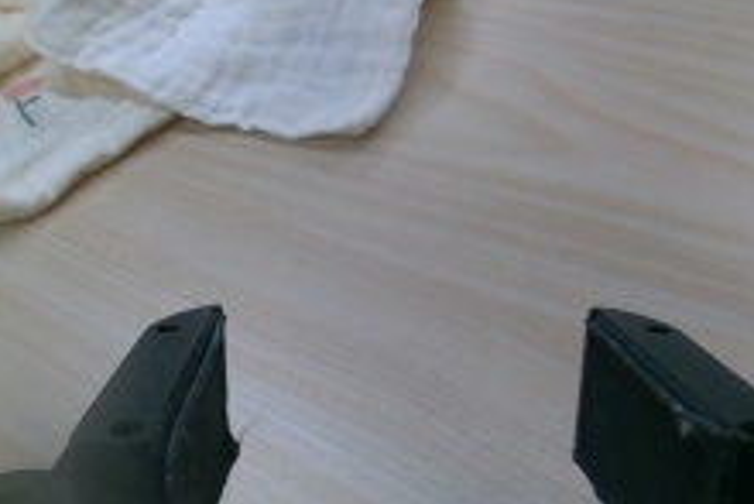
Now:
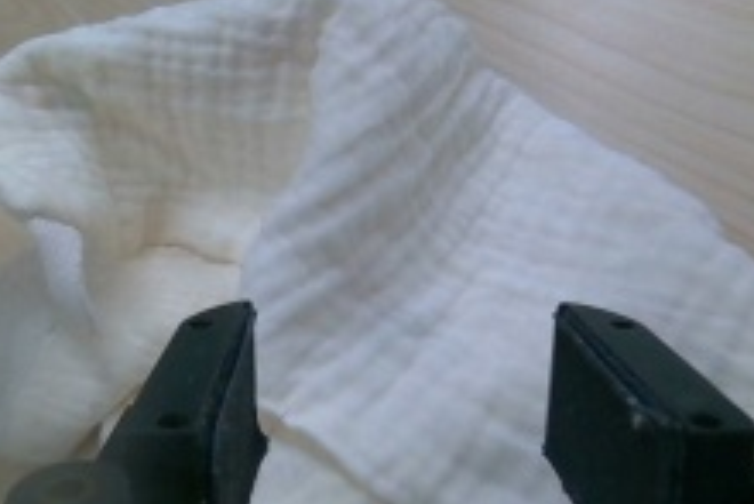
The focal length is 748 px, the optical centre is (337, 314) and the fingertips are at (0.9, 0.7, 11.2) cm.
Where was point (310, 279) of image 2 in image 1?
out of view
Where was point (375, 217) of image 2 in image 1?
out of view
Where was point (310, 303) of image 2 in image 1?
out of view
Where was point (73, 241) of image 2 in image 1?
out of view
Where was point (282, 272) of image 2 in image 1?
out of view
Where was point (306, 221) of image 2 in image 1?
out of view
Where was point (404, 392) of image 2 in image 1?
[172, 45]
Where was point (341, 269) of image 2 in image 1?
out of view
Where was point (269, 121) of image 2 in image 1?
out of view
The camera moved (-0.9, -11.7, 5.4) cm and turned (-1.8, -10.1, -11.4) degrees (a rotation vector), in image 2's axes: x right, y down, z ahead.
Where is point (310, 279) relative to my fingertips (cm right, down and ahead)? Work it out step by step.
Same point in image 1: out of view, so can't triangulate
Depth ≈ 19.5 cm
Right of the camera = (x − centre x) × depth ÷ focal length = (310 − 337) × 19.5 ÷ 748 = -0.7 cm
Down from the camera = (y − centre y) × depth ÷ focal length = (279 − 314) × 19.5 ÷ 748 = -0.9 cm
From the fingertips = (right, down, depth) − fingertips = (-0.7, -0.9, 19.5) − (0.9, 0.7, 11.2) = (-1.6, -1.6, 8.3) cm
If I closed now, would that point be between the fingertips? no
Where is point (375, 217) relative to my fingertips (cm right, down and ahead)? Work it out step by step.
Same point in image 1: out of view, so can't triangulate
Depth ≈ 20.0 cm
Right of the camera = (x − centre x) × depth ÷ focal length = (375 − 337) × 20.0 ÷ 748 = 1.0 cm
Down from the camera = (y − centre y) × depth ÷ focal length = (217 − 314) × 20.0 ÷ 748 = -2.6 cm
From the fingertips = (right, down, depth) − fingertips = (1.0, -2.6, 20.0) − (0.9, 0.7, 11.2) = (0.1, -3.3, 8.8) cm
If I closed now, would that point be between the fingertips? no
